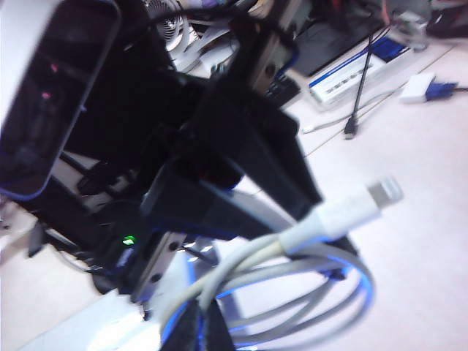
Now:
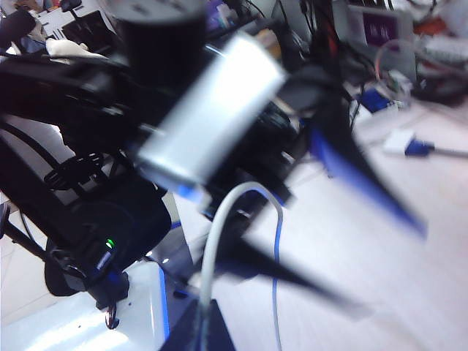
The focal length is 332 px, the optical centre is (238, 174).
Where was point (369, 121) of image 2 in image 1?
[383, 71]
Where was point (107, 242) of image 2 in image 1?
[127, 239]
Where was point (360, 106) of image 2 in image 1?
[372, 58]
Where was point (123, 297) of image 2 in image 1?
[154, 289]
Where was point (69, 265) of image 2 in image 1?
[95, 265]
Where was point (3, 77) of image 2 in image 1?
moved
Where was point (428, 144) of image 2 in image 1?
[452, 84]
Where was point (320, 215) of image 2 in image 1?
[340, 179]
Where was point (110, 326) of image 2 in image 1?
[145, 318]
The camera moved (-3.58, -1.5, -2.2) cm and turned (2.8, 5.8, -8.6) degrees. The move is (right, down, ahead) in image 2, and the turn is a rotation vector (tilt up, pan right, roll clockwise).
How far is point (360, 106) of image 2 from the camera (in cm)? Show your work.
Same point in image 1: (372, 58)
Lens distortion: small
With the camera's turn undone = (372, 58) rotated by (-2.8, -5.8, 8.6) degrees = (347, 97)
Disparity in x = 347 − 360 = -13 px
Pixels from centre = 347 − 238 = 109 px
Depth = (focal length × move right − pixels from centre × move ahead) / disparity = (332 × (-3.58) − 109 × (-2.2)) / (-13) = (-1188.56 − (-239.8)) / (-13) = -948.76 / (-13) = 73.0 cm
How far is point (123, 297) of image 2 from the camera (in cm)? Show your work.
Same point in image 1: (154, 289)
Lens distortion: small
With the camera's turn undone = (154, 289) rotated by (-2.8, -5.8, 8.6) degrees = (97, 295)
Disparity in x = 97 − 123 = -26 px
Pixels from centre = 97 − 238 = -141 px
Depth = (focal length × move right − pixels from centre × move ahead) / disparity = (332 × (-3.58) − (-141) × (-2.2)) / (-26) = (-1188.56 − 310.2) / (-26) = -1498.76 / (-26) = 57.6 cm
